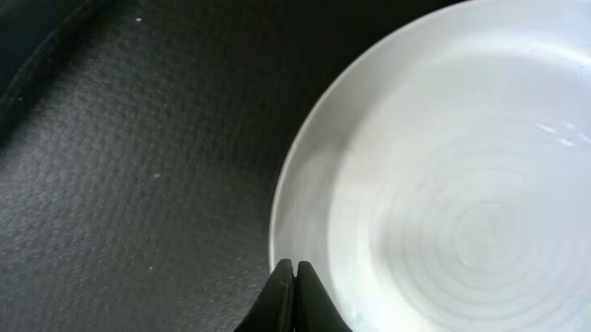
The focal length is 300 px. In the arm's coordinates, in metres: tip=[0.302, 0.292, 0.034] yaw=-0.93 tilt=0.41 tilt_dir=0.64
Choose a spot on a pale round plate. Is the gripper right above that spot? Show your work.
Pale round plate: at (443, 175)
Where the gripper would land: (292, 243)
Gap right in the picture ≈ 0.066 m
Gap up in the picture ≈ 0.030 m
Picture right, in the arm's axes = (cos(yaw), sin(yaw)) = (cos(-0.93), sin(-0.93)) = (0.598, -0.802)
Picture up, in the arm's axes = (-sin(yaw), cos(yaw)) = (0.802, 0.598)
Move = gap right × picture right + gap up × picture up = 0.066 × (0.598, -0.802) + 0.030 × (0.802, 0.598) = (0.064, -0.035) m
Target = tip + move = (0.302, 0.292) + (0.064, -0.035) = (0.366, 0.257) m
Length of the move = √(0.064² + (-0.035)²) = 0.073 m
Lined up (within 0.02 m)? 0.073 ≥ 0.02, so no
